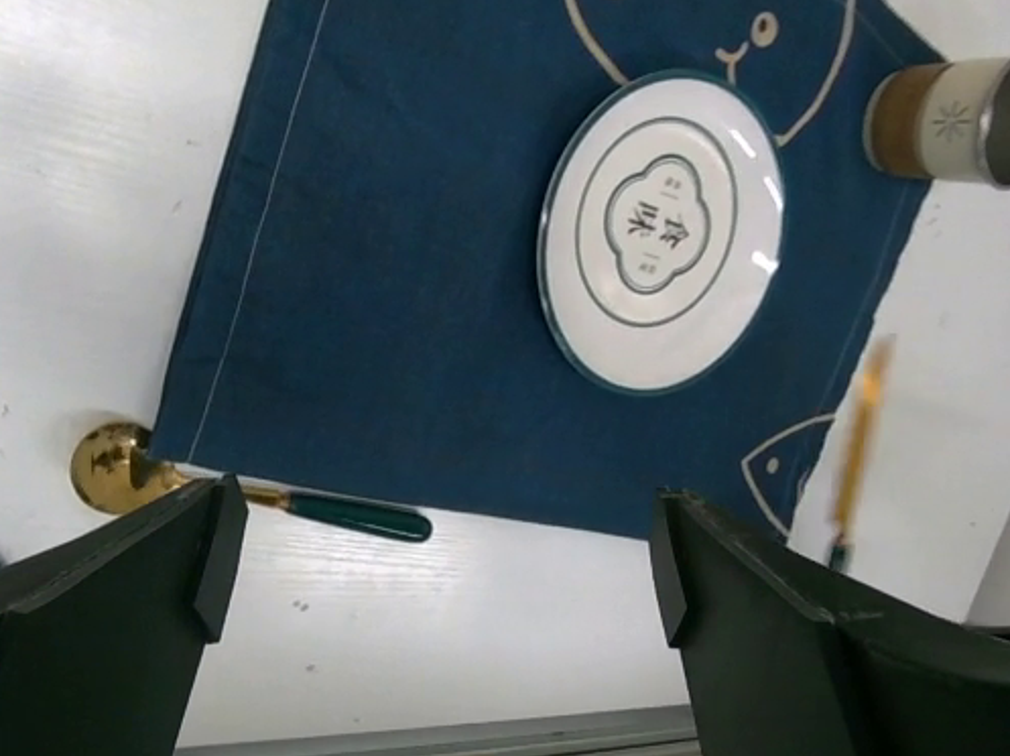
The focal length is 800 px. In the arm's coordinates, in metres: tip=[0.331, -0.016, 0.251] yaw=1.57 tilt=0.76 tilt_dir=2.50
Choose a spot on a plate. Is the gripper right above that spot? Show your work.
Plate: pixel (665, 202)
Going straight down, the gripper lands at: (196, 311)
Error right in the picture ≈ 0.260 m
Error up in the picture ≈ 0.041 m
Picture right, in the arm's axes = (cos(yaw), sin(yaw)) = (cos(1.57), sin(1.57)) = (0.001, 1.000)
Picture up, in the arm's axes = (-sin(yaw), cos(yaw)) = (-1.000, 0.001)
Move = error right × picture right + error up × picture up = 0.260 × (0.001, 1.000) + 0.041 × (-1.000, 0.001) = (-0.041, 0.260) m
Goal = tip + move = (0.331, -0.016) + (-0.041, 0.260) = (0.290, 0.244) m
Length of the move = √((-0.041)² + 0.260²) = 0.263 m
Lined up (within 0.02 m)? 0.263 ≥ 0.02, so no
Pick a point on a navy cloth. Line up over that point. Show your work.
Navy cloth: pixel (366, 350)
Going straight down, the gripper lands at: (196, 311)
Error right in the picture ≈ 0.079 m
Error up in the picture ≈ -0.027 m
Picture right, in the arm's axes = (cos(yaw), sin(yaw)) = (cos(1.57), sin(1.57)) = (0.001, 1.000)
Picture up, in the arm's axes = (-sin(yaw), cos(yaw)) = (-1.000, 0.001)
Move = error right × picture right + error up × picture up = 0.079 × (0.001, 1.000) + (-0.027) × (-1.000, 0.001) = (0.027, 0.079) m
Goal = tip + move = (0.331, -0.016) + (0.027, 0.079) = (0.358, 0.063) m
Length of the move = √(0.027² + 0.079²) = 0.083 m
Lined up before moving (within 0.02 m)? 0.083 ≥ 0.02, so no
